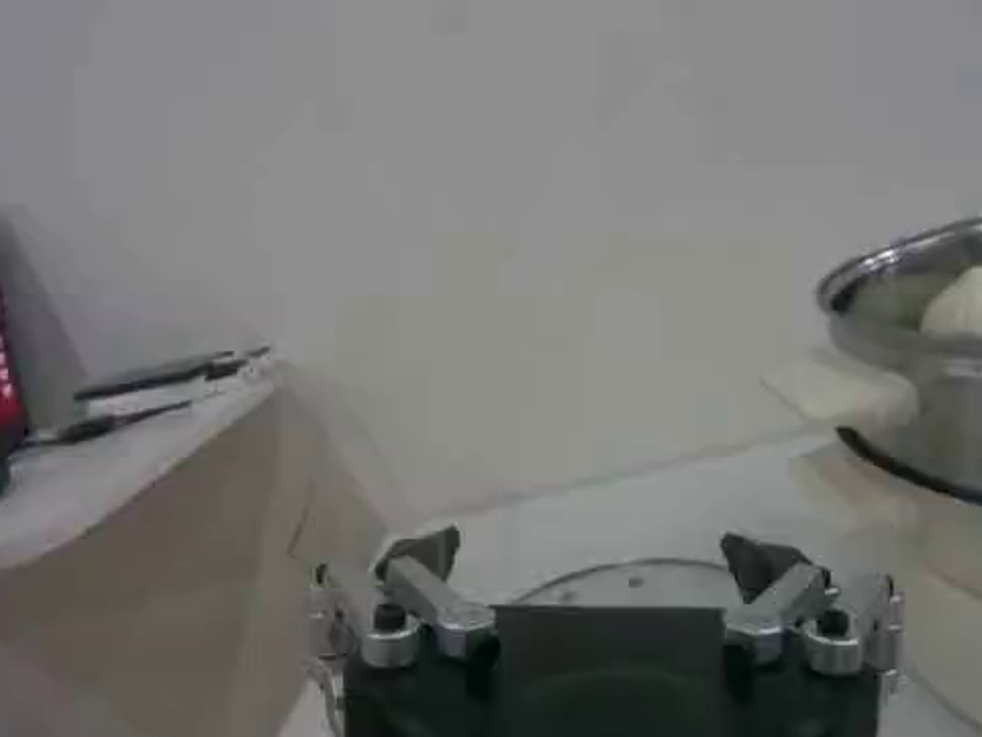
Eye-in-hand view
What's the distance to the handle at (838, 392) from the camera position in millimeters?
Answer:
303
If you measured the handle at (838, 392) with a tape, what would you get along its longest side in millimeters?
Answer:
66
